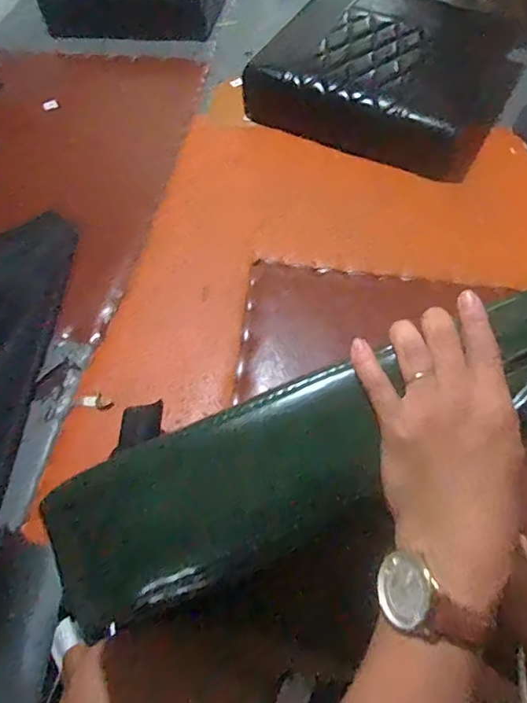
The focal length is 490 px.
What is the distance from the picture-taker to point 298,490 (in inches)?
27.45

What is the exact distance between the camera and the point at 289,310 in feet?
3.074

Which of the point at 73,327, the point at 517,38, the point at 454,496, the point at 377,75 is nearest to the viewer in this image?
the point at 454,496

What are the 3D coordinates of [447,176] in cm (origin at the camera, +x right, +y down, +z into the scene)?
(41.4, -39.7, 107.3)

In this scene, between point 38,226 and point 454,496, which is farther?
point 38,226

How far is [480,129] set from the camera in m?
1.053

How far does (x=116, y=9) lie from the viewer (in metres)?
1.418

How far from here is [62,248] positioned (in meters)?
0.997

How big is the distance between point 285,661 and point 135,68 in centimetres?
138.3

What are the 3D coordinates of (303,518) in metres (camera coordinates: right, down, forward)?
(0.051, 0.214, 0.682)

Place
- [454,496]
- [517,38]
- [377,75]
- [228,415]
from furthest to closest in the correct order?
[517,38] → [377,75] → [228,415] → [454,496]

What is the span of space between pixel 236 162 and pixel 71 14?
837 mm

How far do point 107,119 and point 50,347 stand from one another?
2.315ft

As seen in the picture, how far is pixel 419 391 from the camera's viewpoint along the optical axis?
329 mm

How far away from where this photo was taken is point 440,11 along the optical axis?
1171mm

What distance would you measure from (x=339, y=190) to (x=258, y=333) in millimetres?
433

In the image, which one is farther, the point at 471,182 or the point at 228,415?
the point at 471,182

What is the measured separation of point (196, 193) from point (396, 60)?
54.8cm

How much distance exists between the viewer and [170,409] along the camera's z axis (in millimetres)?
818

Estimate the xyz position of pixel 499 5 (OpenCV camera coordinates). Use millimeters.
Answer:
(596, -875, 1143)

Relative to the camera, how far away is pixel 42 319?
2.961ft

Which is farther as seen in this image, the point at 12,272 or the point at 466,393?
the point at 12,272

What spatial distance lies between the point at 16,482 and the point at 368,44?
111.4 cm
